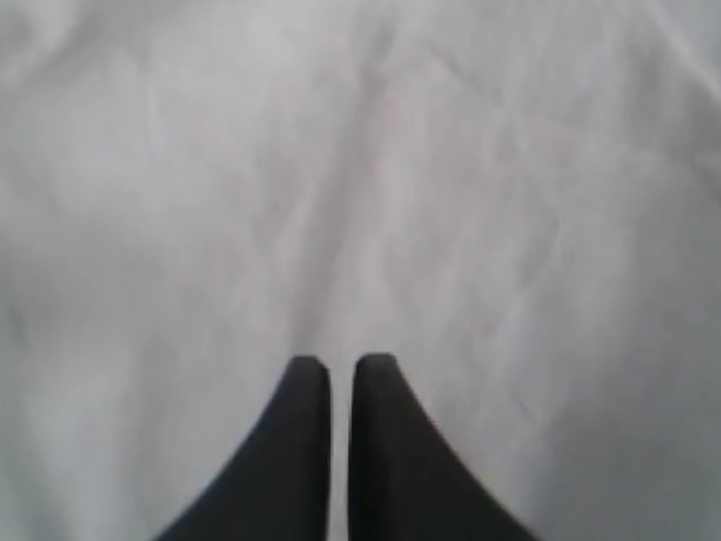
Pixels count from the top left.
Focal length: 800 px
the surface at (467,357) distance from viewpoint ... 0.15 m
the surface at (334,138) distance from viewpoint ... 0.15 m
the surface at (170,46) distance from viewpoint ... 0.15 m
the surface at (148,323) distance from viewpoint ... 0.16 m
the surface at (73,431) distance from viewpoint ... 0.17 m
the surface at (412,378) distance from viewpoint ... 0.15 m
